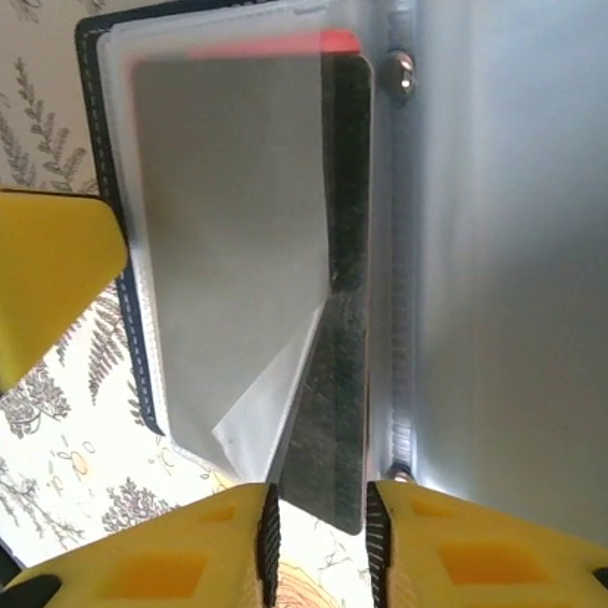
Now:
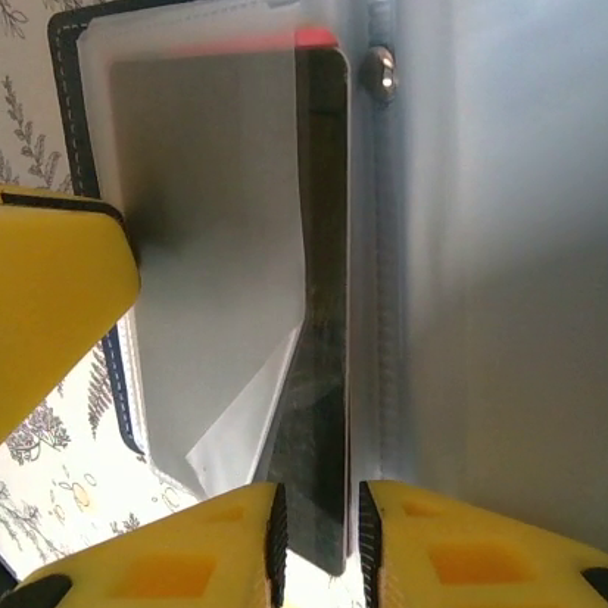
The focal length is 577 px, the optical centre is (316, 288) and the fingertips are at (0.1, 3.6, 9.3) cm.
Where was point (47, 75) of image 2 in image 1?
[59, 57]
